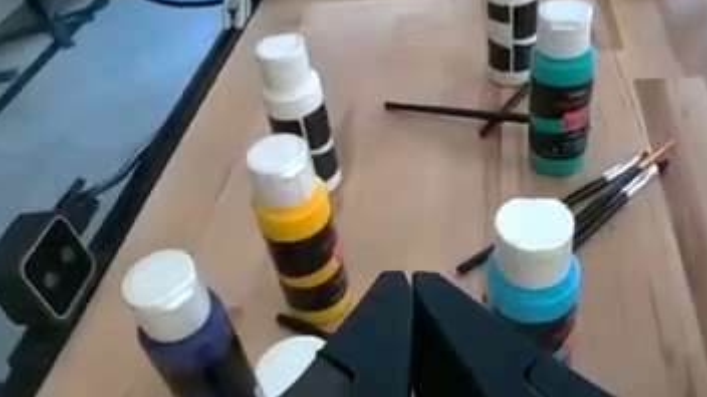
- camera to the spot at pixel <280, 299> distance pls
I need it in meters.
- 0.347 meters
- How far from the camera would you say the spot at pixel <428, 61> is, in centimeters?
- 50.1 centimeters
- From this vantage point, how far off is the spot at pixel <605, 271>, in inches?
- 12.8 inches
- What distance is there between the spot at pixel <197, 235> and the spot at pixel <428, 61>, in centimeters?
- 22.6 centimeters
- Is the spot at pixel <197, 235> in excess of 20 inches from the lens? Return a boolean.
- false
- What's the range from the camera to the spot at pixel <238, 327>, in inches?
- 13.3 inches
